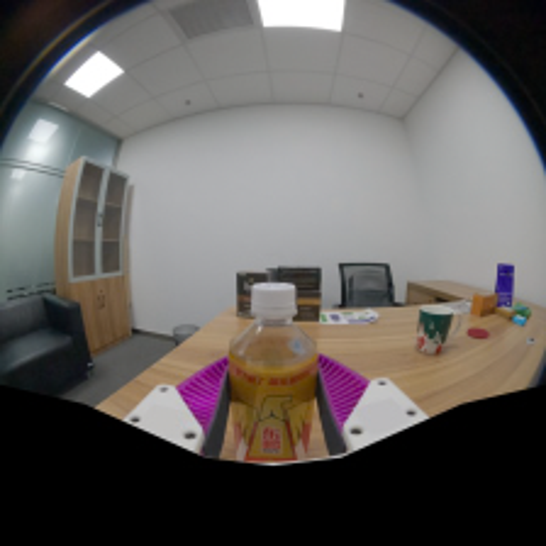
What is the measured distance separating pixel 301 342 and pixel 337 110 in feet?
7.977

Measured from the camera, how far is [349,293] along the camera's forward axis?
1.353 meters

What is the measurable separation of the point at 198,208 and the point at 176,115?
1.255 meters

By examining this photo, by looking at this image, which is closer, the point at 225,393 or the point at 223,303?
the point at 225,393

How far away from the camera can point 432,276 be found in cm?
159.1

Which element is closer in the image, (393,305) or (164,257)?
(393,305)

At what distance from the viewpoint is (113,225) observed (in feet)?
5.503

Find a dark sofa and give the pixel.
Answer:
(37, 340)

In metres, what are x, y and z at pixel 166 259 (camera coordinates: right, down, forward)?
(-1.070, -0.122, 1.933)

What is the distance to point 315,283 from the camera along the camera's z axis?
62.7 centimetres

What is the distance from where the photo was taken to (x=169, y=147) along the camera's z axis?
1834 mm

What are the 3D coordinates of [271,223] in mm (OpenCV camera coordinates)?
(-23, -425, 1827)

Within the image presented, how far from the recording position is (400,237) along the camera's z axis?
1.746 m

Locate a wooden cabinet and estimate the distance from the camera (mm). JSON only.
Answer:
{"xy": [98, 244], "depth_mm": 1489}

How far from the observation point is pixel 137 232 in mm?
1939

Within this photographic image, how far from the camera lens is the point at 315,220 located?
70.77 inches

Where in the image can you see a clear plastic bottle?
(271, 379)

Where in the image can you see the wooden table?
[452, 371]

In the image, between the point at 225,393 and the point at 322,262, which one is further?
the point at 322,262

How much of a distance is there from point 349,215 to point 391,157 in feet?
2.775

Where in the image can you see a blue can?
[505,283]

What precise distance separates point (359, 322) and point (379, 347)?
19.1 centimetres

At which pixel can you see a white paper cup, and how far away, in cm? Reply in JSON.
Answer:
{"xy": [435, 327], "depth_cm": 32.1}
